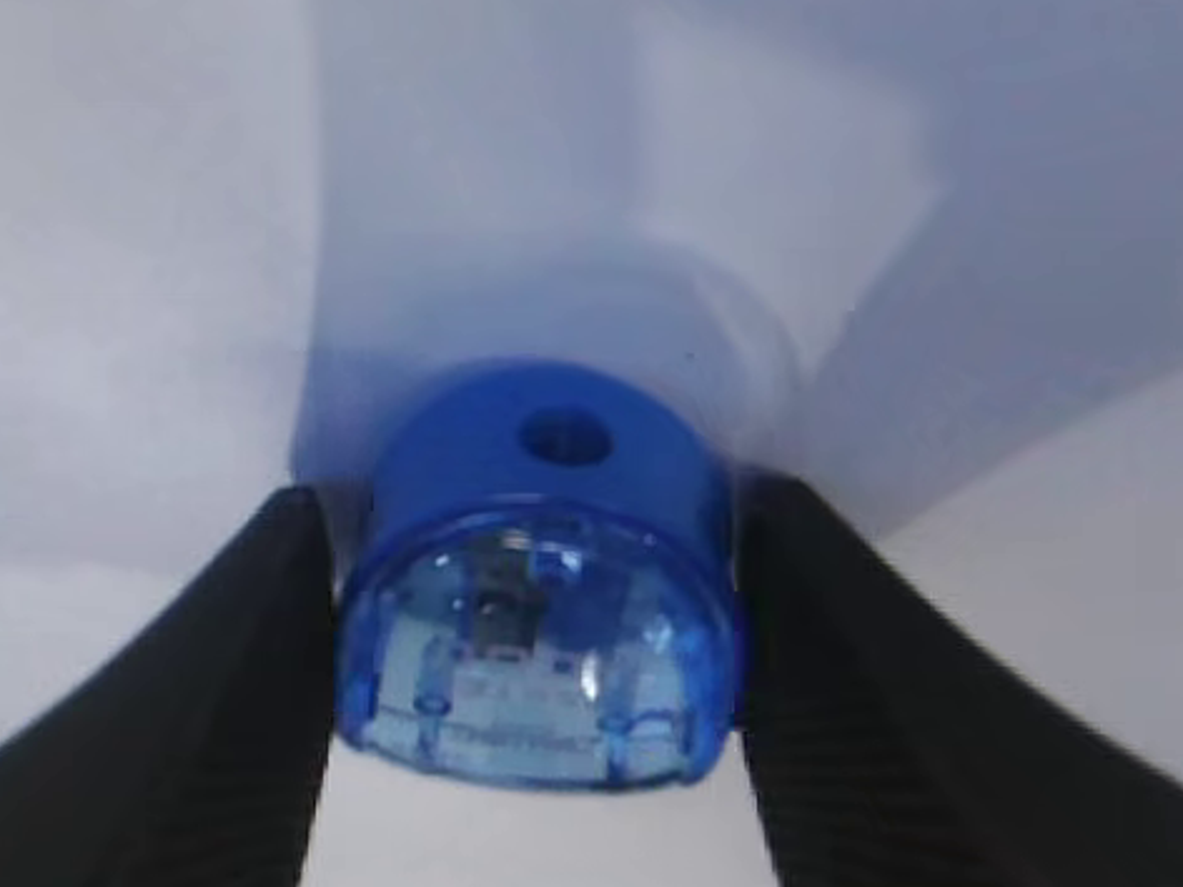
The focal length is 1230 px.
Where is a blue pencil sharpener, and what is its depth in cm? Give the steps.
Pixel: (540, 597)
Edge pixels: (535, 787), (550, 364)
Span in pixels = √((550 − 535)² + (787 − 364)²) = 423 px
Actual span ≈ 3.8 cm
Distance from the camera = focal length × actual span / span in pixels = 1230 × 3.8 / 423 = 11.0 cm
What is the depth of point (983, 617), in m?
0.13
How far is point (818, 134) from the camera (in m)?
0.10
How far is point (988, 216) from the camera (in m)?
0.10
